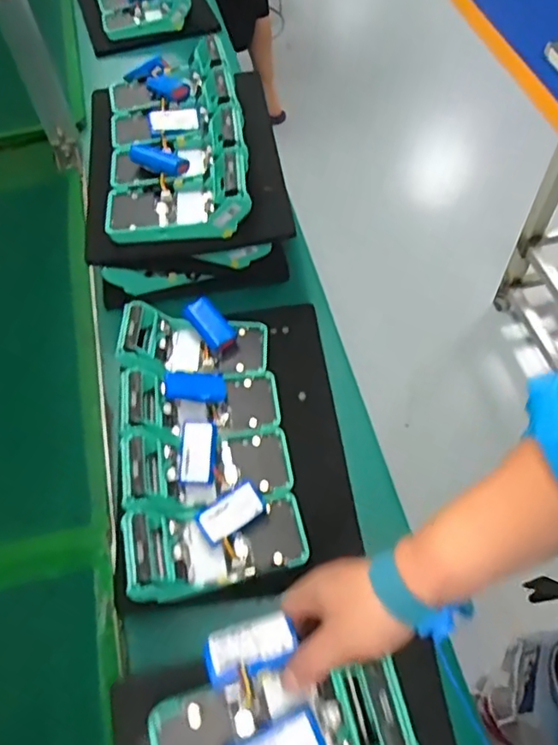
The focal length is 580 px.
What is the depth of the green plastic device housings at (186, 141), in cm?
75.3
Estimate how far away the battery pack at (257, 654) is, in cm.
41.9
